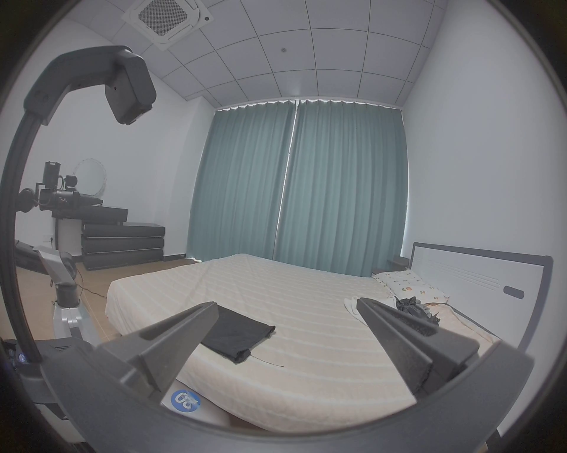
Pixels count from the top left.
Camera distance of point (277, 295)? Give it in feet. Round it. 3 ft
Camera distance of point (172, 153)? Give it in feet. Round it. 7 ft
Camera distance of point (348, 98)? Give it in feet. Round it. 6 ft
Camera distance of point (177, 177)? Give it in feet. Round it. 7 ft
